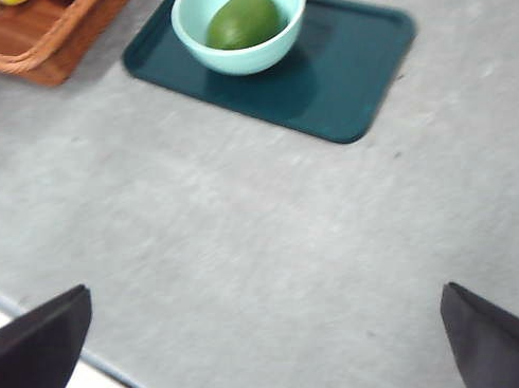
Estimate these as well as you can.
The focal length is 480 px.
### Am I, at my fingertips, closer than 50cm to the dark tray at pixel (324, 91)? True or false?
true

### Q: how far are the fingertips from the basket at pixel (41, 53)? Measure in centimetres.
I'd put it at 40.1cm.

